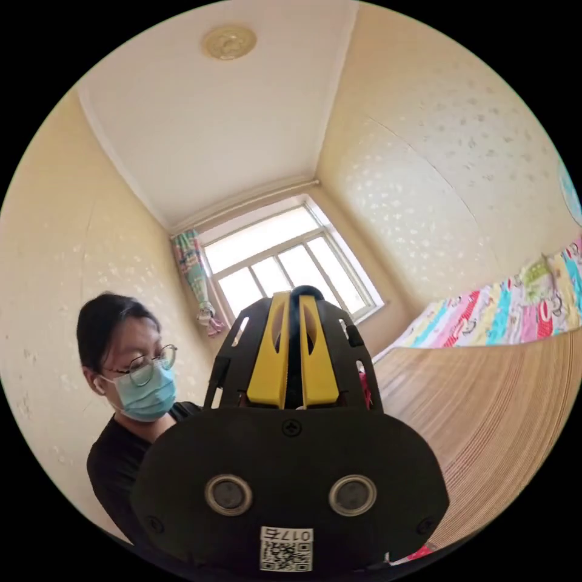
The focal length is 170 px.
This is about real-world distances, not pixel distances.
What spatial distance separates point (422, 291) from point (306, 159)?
2435 mm

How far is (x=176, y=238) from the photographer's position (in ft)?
6.696

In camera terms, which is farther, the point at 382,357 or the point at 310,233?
the point at 310,233

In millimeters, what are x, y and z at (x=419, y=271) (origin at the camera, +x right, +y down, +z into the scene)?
(1363, -268, 1507)

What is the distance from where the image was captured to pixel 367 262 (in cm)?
210.6

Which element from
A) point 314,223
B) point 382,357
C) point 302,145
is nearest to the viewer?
point 382,357

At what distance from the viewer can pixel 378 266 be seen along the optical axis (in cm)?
208.5

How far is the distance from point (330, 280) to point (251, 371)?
2.256 meters

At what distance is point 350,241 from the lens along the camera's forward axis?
86.73 inches

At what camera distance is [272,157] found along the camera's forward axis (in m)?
1.863

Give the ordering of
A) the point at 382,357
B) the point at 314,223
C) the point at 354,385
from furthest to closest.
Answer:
1. the point at 314,223
2. the point at 382,357
3. the point at 354,385

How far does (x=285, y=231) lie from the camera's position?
8.295 ft

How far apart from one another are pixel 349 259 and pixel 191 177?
2.334 m

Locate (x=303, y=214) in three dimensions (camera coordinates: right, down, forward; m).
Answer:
(0.195, -1.375, 2.639)

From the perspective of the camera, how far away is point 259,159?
1.811 meters

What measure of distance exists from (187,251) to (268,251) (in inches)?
44.98

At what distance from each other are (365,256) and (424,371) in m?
1.687

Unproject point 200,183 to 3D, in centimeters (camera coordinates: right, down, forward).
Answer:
(-116.8, -146.0, 172.3)

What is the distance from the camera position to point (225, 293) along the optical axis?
2.216 m

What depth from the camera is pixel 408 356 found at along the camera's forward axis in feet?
3.473

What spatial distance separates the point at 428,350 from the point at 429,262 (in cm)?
89.7

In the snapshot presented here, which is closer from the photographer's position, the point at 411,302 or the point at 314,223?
the point at 411,302

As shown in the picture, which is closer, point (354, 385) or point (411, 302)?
point (354, 385)
